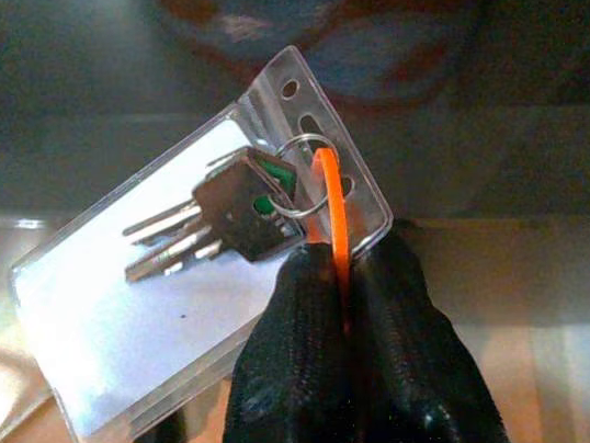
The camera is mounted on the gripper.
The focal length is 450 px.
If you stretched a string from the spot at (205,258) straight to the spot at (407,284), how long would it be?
57 mm

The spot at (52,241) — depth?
123 mm

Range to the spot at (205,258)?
114 mm

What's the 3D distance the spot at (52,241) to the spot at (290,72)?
80 mm

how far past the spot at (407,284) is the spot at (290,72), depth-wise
38 mm

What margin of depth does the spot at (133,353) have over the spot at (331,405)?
51 mm

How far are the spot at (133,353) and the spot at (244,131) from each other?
63 mm

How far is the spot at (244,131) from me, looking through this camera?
117 mm

